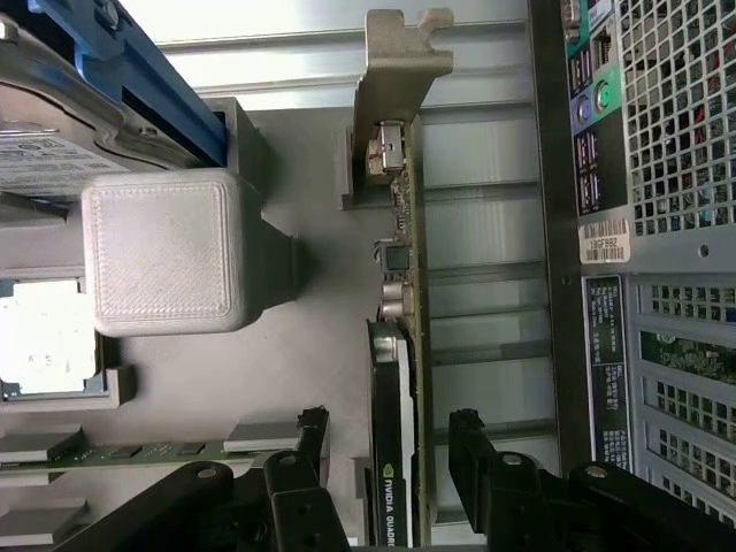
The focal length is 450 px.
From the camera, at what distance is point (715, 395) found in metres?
0.158

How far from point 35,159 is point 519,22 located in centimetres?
21.5

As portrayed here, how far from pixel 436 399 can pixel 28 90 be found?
196 mm

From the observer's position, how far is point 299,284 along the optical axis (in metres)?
0.217

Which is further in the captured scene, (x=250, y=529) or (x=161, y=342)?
(x=161, y=342)

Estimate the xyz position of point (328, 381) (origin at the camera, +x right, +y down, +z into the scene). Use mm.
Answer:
(-19, 48, 219)

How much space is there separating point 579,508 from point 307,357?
0.147 m

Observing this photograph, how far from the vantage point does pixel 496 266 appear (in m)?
0.224

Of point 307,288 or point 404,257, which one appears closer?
point 404,257

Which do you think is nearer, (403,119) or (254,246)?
(254,246)

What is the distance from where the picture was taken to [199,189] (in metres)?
0.077

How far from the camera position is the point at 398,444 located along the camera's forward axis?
0.469 feet

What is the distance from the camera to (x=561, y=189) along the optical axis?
8.13 inches

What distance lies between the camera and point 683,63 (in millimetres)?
138

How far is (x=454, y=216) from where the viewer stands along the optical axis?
223mm

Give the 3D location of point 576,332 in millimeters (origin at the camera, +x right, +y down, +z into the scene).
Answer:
(97, 24, 209)
